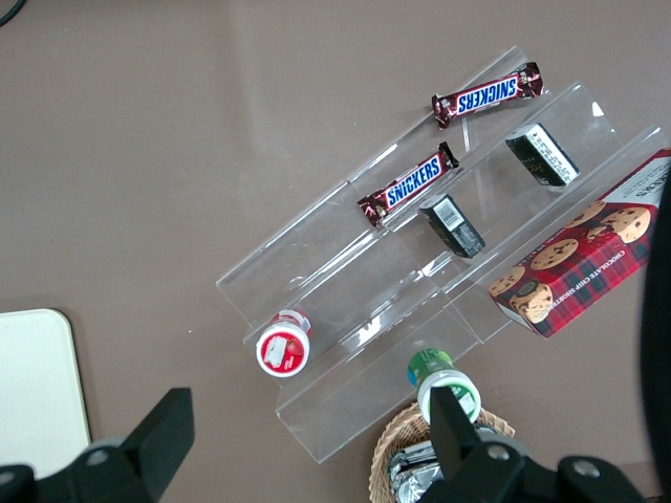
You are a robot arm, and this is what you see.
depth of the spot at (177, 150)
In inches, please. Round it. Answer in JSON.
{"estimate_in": 23}

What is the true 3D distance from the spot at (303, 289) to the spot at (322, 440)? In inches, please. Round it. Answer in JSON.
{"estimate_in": 8}

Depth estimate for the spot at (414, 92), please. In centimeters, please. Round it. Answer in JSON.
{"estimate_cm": 57}

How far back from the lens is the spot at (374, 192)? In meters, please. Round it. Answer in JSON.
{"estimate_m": 0.55}

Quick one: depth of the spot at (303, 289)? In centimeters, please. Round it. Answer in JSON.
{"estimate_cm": 59}

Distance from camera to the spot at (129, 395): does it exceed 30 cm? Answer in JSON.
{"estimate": true}

